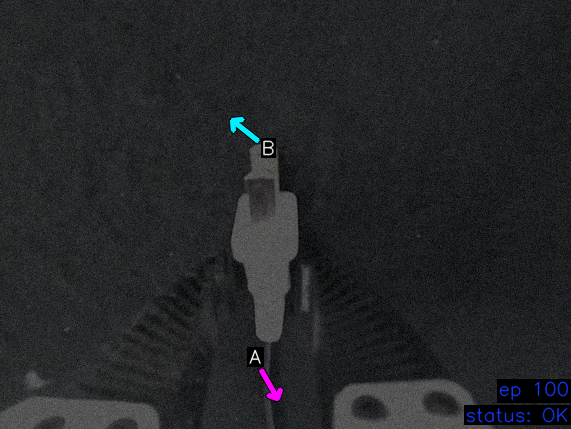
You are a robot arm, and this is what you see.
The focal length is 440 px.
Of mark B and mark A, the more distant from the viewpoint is mark A.
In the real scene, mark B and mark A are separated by 3.3 inches, point to point.
